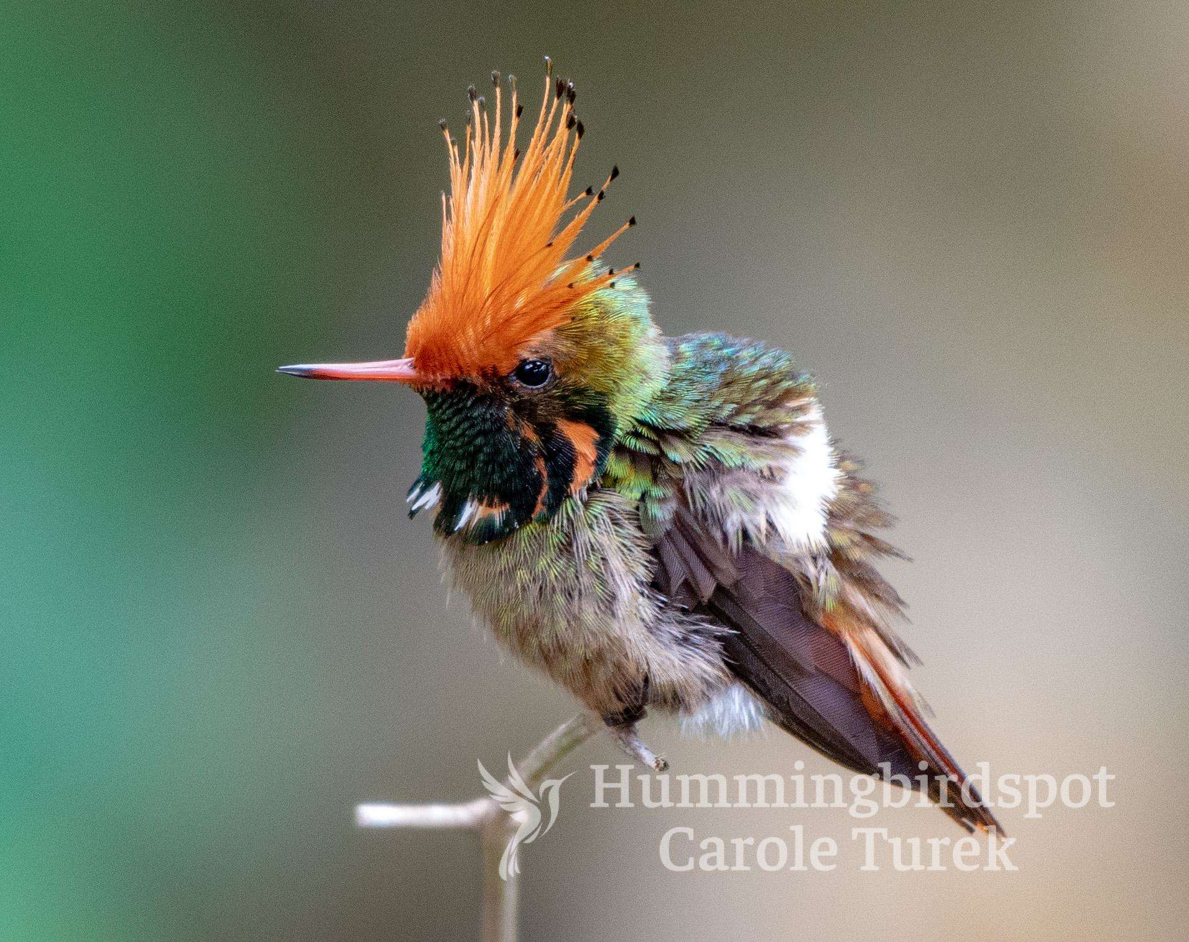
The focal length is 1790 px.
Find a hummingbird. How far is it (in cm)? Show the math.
Location: (642, 479)
Edges: (440, 122), (963, 824)
Span in the image = √((963 - 440)² + (824 - 122)²) = 875 px
Physical span ≈ 7.2 cm
Distance = focal length × physical span / span in the image = 1790 × 7.2 / 875 = 14.7 cm
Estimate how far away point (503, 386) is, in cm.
14.0
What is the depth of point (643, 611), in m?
0.149
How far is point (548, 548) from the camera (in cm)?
14.8
